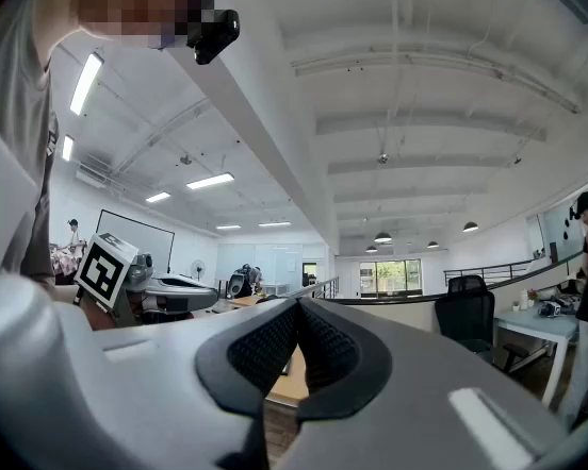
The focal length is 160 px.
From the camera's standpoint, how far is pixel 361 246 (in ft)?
21.43

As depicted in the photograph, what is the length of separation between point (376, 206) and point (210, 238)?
7208mm

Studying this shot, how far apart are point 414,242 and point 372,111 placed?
18.994 ft

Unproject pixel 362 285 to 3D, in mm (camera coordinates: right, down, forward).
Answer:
(2784, 2103, 6134)

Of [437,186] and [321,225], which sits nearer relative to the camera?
[321,225]

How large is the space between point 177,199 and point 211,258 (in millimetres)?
3039

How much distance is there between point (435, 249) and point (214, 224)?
973.0 centimetres

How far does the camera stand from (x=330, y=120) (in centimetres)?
239.6

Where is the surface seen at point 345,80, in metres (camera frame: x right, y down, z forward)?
(0.709, -2.177, 1.621)

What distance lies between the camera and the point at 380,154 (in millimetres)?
2144

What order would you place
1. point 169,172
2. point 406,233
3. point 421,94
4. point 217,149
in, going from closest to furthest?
point 421,94 → point 217,149 → point 169,172 → point 406,233

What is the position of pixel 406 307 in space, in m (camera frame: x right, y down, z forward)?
(0.880, 0.595, 1.060)

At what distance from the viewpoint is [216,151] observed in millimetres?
3215

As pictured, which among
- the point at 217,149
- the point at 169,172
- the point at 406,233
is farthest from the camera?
the point at 406,233

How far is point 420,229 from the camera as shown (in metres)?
5.70

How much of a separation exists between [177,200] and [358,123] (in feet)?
21.66

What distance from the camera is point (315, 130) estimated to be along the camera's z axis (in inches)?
97.70

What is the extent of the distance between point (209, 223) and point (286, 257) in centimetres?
377.4

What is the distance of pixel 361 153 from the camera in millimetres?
3180

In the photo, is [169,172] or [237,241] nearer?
[169,172]

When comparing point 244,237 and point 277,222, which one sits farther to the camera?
point 244,237

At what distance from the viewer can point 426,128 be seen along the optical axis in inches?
84.55

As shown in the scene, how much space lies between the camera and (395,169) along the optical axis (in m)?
3.47
